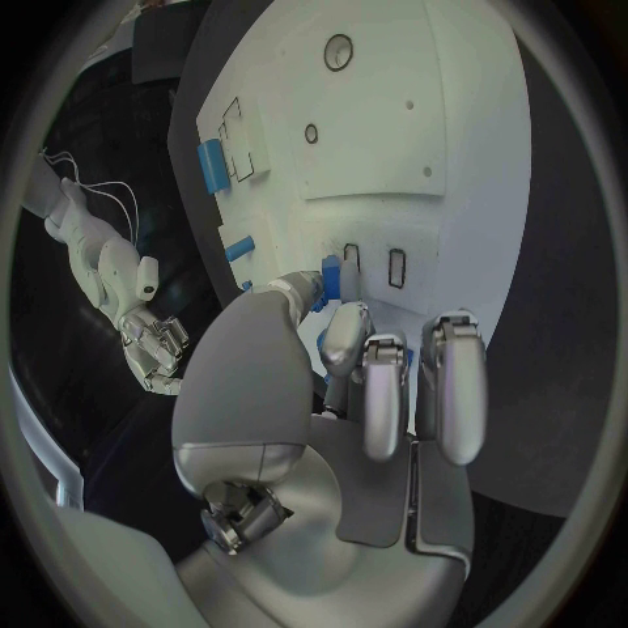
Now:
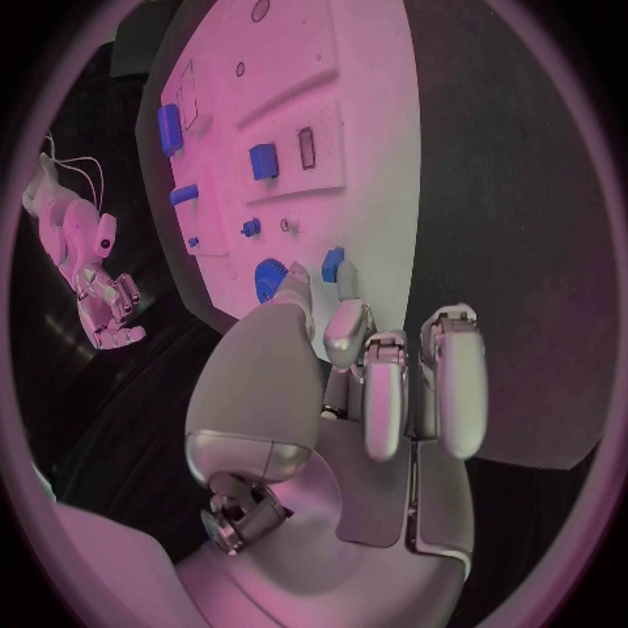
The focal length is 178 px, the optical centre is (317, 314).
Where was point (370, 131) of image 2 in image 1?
[463, 272]
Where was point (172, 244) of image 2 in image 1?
[215, 264]
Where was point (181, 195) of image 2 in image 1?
[235, 251]
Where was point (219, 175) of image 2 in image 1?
[279, 235]
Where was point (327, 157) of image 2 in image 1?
[416, 283]
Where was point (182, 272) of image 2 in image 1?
[226, 291]
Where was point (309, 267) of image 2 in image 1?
hidden
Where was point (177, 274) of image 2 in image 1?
[219, 289]
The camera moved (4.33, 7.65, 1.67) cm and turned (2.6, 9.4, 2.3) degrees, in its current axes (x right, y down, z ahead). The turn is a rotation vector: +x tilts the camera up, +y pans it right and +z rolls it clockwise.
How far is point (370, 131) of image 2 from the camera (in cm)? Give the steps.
Match in image 1: (463, 272)
Lens distortion: too large to triangulate
Estimated depth ≈ 9.2 cm
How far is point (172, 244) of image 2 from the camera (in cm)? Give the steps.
Match in image 1: (215, 264)
Lens distortion: too large to triangulate
Estimated depth ≈ 38.6 cm
